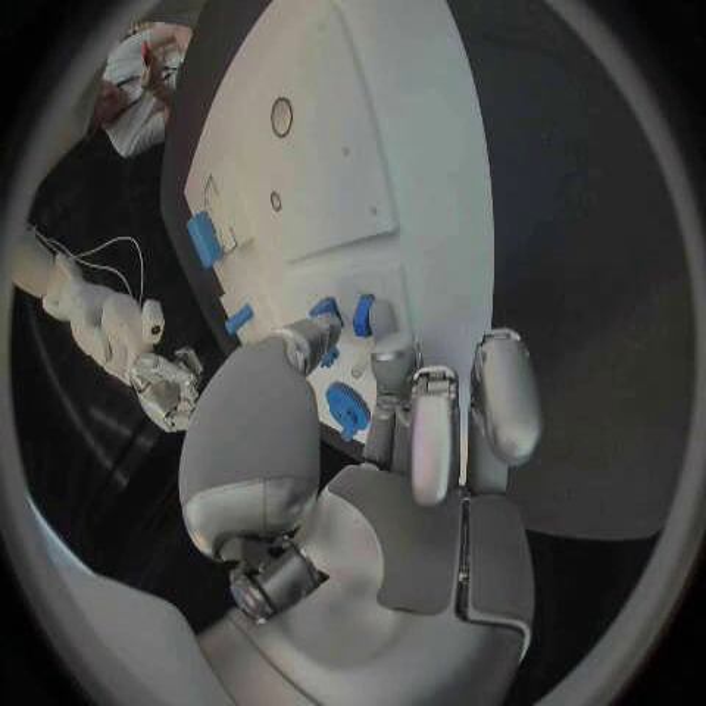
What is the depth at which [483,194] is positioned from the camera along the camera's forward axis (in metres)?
0.072

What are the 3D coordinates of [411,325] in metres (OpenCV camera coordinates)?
(0.038, -0.015, 0.133)

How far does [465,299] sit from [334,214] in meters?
0.090

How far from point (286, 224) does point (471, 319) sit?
144 millimetres

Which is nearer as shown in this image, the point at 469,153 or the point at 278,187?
the point at 469,153

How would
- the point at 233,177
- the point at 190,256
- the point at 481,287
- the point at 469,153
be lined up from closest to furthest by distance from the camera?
the point at 469,153 → the point at 481,287 → the point at 233,177 → the point at 190,256

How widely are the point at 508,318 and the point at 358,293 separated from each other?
98 millimetres

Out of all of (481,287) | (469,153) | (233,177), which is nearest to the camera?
(469,153)

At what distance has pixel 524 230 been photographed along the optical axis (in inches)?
2.75

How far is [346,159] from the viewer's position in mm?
91

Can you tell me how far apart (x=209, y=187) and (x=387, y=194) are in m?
0.196

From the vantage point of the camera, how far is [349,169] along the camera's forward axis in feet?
0.307

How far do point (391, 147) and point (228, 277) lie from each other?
0.277 m

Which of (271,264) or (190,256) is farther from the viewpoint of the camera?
(190,256)

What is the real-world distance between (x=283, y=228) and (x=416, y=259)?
4.22 inches

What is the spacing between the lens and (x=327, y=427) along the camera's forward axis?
37.4 centimetres

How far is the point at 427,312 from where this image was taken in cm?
12.4

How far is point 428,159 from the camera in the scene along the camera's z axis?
0.077m

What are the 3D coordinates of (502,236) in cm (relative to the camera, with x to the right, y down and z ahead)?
(7.3, -4.7, 7.8)

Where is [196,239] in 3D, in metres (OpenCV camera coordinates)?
(-0.217, -0.124, 0.202)

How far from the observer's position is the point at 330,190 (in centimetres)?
10.6

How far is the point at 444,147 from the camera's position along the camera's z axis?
0.070 meters

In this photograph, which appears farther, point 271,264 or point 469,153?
point 271,264
